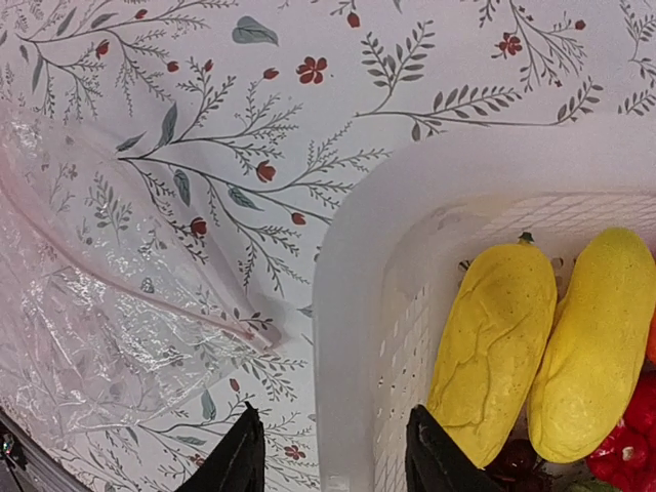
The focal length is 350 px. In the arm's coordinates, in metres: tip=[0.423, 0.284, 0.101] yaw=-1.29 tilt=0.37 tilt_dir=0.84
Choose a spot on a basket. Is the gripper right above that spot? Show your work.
Basket: at (343, 309)
Going straight down, the gripper lands at: (367, 322)
Offset right in the picture ~ -0.013 m
Offset up in the picture ~ 0.007 m
Picture right, in the arm's axes = (cos(yaw), sin(yaw)) = (cos(-1.29), sin(-1.29)) = (0.277, -0.961)
Picture up, in the arm's axes = (-sin(yaw), cos(yaw)) = (0.961, 0.277)
Move = offset right * picture right + offset up * picture up = -0.013 * (0.277, -0.961) + 0.007 * (0.961, 0.277) = (0.003, 0.014) m
Goal = tip + move = (0.423, 0.284) + (0.003, 0.014) = (0.426, 0.298) m
Distance to move = sqrt(0.003**2 + 0.014**2) = 0.014 m
Lined up (within 0.02 m)? 0.014 < 0.02, so yes
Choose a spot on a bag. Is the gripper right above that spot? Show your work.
Bag: at (134, 328)
Going straight down, the gripper lands at: (367, 322)
Offset right in the picture ~ -0.164 m
Offset up in the picture ~ -0.019 m
Picture right, in the arm's axes = (cos(yaw), sin(yaw)) = (cos(-1.29), sin(-1.29)) = (0.277, -0.961)
Picture up, in the arm's axes = (-sin(yaw), cos(yaw)) = (0.961, 0.277)
Move = offset right * picture right + offset up * picture up = -0.164 * (0.277, -0.961) + (-0.019) * (0.961, 0.277) = (-0.064, 0.152) m
Goal = tip + move = (0.423, 0.284) + (-0.064, 0.152) = (0.359, 0.436) m
Distance to move = sqrt((-0.064)**2 + 0.152**2) = 0.165 m
Lined up (within 0.02 m)? 0.165 >= 0.02, so no
